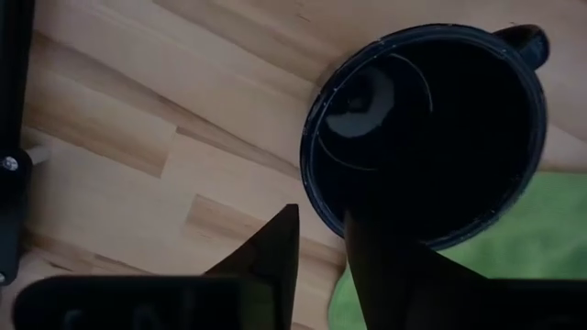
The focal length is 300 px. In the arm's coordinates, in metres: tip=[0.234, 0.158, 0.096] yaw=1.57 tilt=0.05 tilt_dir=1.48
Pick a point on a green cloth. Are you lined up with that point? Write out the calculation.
Green cloth: at (530, 247)
Spot straight below the gripper: (318, 200)
Gap right in the picture ≈ 0.178 m
Gap up in the picture ≈ -0.082 m
Picture right, in the arm's axes = (cos(yaw), sin(yaw)) = (cos(1.57), sin(1.57)) = (0.001, 1.000)
Picture up, in the arm's axes = (-sin(yaw), cos(yaw)) = (-1.000, 0.001)
Move = gap right × picture right + gap up × picture up = 0.178 × (0.001, 1.000) + (-0.082) × (-1.000, 0.001) = (0.082, 0.178) m
New position = tip + move = (0.234, 0.158) + (0.082, 0.178) = (0.316, 0.336) m
Length of the move = √(0.082² + 0.178²) = 0.196 m
Lined up (within 0.02 m)? 0.196 ≥ 0.02, so no
